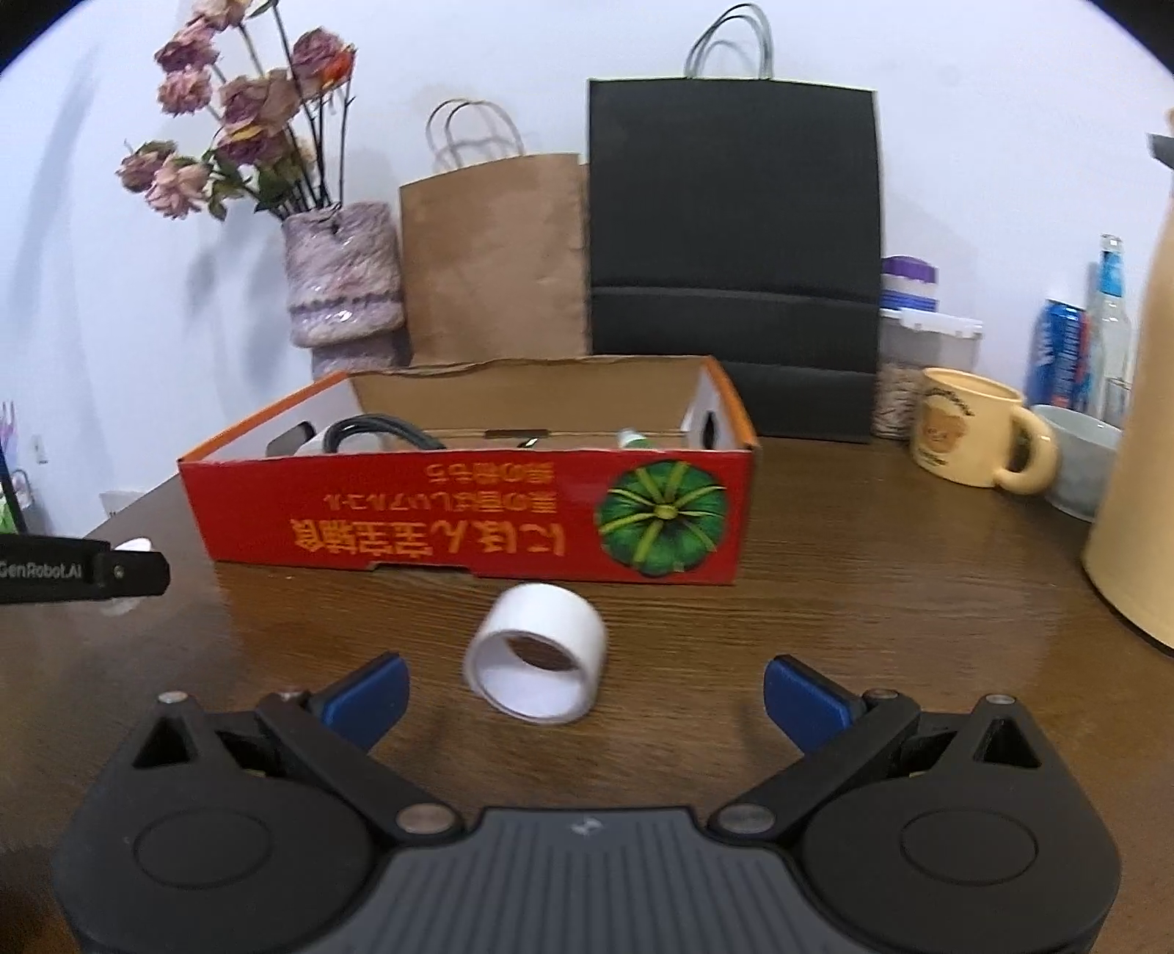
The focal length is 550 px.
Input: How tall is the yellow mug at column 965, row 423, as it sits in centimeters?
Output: approximately 7.6cm
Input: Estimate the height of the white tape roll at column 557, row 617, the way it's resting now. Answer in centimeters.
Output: approximately 4.4cm
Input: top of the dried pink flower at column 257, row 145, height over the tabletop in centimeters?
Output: approximately 32.8cm
